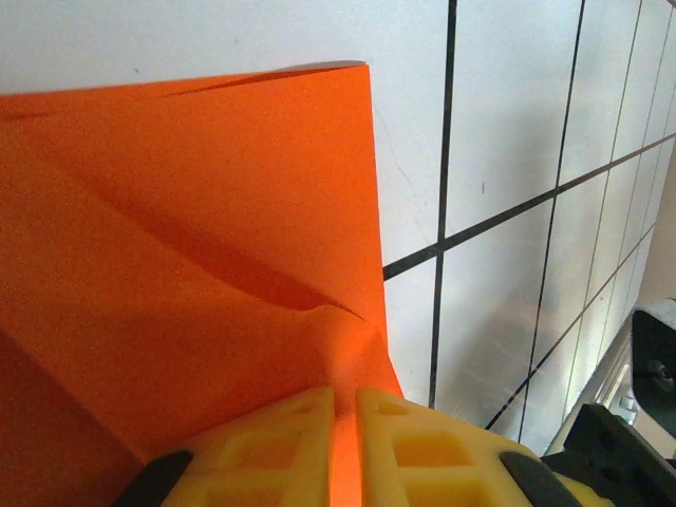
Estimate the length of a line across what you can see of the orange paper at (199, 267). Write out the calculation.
Physical span: about 5.5 cm
Edges: (199, 79), (199, 430)
Span in pixels = 430 - 79 = 351 px
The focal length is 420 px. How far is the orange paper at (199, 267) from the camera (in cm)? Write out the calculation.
Distance = focal length * physical span / span in pixels = 420 * 5.5 / 351 = 6.6 cm
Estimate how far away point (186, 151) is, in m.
0.060
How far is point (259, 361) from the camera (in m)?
0.077
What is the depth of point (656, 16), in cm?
26.1
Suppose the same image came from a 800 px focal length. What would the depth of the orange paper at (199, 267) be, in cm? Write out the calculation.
Distance = focal length * physical span / span in pixels = 800 * 5.5 / 351 = 12.5 cm
